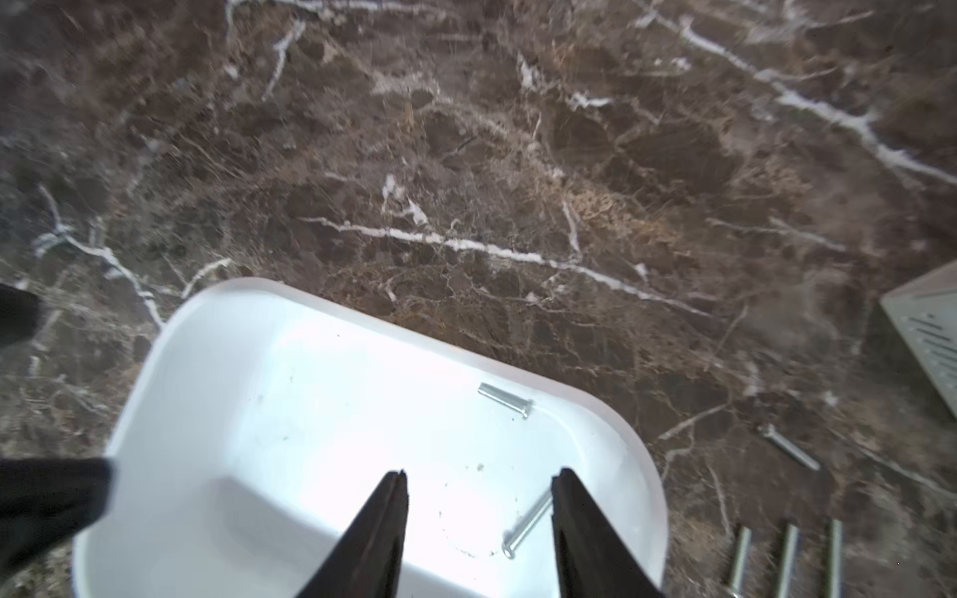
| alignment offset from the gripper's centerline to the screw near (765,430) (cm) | right: 17, down: 6 |
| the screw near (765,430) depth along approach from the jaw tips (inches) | 3 |
